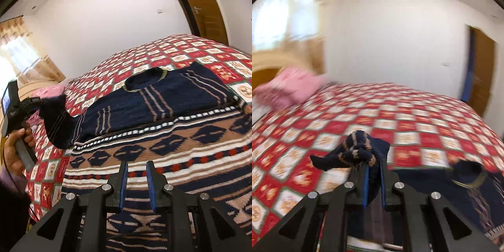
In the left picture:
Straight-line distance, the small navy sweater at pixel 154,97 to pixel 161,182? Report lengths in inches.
Roughly 9.9 inches.
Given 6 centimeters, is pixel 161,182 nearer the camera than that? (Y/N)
N
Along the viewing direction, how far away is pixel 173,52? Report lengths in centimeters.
52.2 centimeters, roughly.
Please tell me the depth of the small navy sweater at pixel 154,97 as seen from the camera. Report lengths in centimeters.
The camera is 29.8 centimeters from the small navy sweater at pixel 154,97.
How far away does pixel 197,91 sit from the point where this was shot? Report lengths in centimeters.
Its depth is about 23.3 centimeters.
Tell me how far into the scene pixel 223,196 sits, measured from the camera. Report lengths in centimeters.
Approximately 9.7 centimeters.
